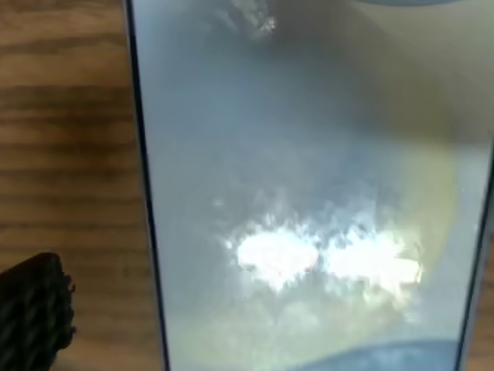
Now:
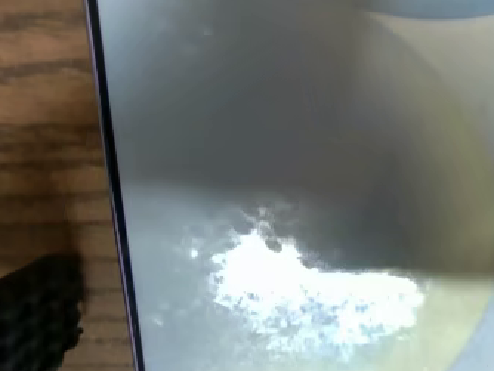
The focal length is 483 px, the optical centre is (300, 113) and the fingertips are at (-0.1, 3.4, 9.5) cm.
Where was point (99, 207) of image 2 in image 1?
[130, 157]
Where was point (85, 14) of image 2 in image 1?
out of view
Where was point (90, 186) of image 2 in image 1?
[122, 140]
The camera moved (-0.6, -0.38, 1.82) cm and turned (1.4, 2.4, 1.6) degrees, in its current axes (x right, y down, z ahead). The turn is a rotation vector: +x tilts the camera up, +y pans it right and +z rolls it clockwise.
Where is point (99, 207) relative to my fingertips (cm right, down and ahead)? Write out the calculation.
In image 1: (130, 157)
Lens distortion: small
Without the rotation = (130, 157) rotated by (-1.4, -2.4, -1.6) degrees = (108, 175)
Parallax in y = 175 - 207 = -32 px
Pixels from centre = 175 - 113 = 62 px
Depth = (focal length * move down - pixels from centre * move ahead) / parallax = (483 * (-0.38) - 62 * 1.82) / (-32) = (-183.54 - 112.84) / (-32) = -296.38 / (-32) = 9.3 cm
Right of the camera = (x - centre x) * depth / focal length = (99 - 300) * 9.3 / 483 = -3.9 cm
Down from the camera = (y - centre y) * depth / focal length = (207 - 113) * 9.3 / 483 = 1.8 cm
From the fingertips = (right, down, depth) - fingertips = (-3.9, 1.8, 9.3) - (-0.1, 3.4, 9.5) = (-3.8, -1.6, -0.2) cm
Would the fingertips close on that exact spot? maybe
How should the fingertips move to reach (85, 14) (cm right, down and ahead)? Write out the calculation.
In image 1: out of view, so can't triangulate
Depth by eye: about 8.0 cm
Right of the camera = (x - centre x) * depth / focal length = (85 - 300) * 8.0 / 483 = -3.6 cm
Down from the camera = (y - centre y) * depth / focal length = (14 - 113) * 8.0 / 483 = -1.6 cm
From the fingertips = (right, down, depth) - fingertips = (-3.6, -1.6, 8.0) - (-0.1, 3.4, 9.5) = (-3.5, -5.0, -1.5) cm
Would the fingertips close on that exact spot? no
